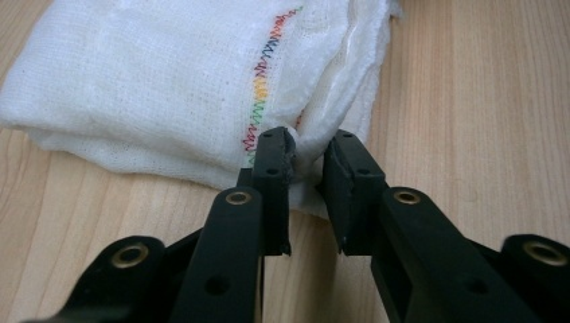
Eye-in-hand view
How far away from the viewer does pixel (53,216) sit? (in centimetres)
11.8cm

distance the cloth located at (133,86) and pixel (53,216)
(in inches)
2.6in

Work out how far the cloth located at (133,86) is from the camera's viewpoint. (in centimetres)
10.2cm

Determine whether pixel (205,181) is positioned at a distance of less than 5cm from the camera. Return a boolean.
false

